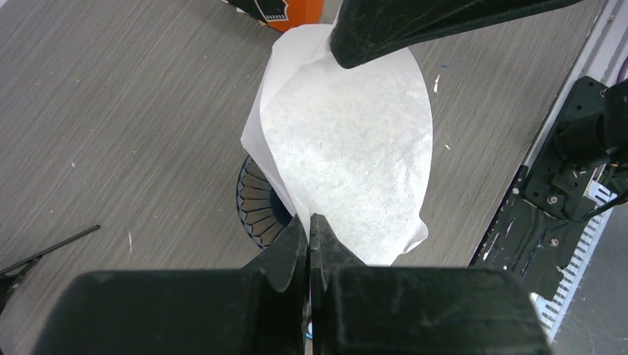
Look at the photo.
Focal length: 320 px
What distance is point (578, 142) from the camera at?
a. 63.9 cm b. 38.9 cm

b.

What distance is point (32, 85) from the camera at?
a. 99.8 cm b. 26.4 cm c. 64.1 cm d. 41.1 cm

d.

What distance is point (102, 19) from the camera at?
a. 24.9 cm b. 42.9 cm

b.

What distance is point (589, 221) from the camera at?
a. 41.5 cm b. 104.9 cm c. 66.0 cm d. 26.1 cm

a.

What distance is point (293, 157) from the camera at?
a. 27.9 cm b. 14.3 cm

b.

